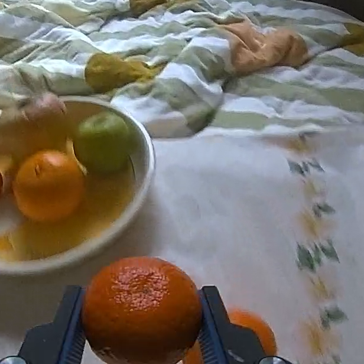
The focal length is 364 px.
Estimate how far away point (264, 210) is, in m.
0.296
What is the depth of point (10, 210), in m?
0.314
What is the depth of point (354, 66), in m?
0.714
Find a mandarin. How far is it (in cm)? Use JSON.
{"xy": [142, 317], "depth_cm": 9.4}
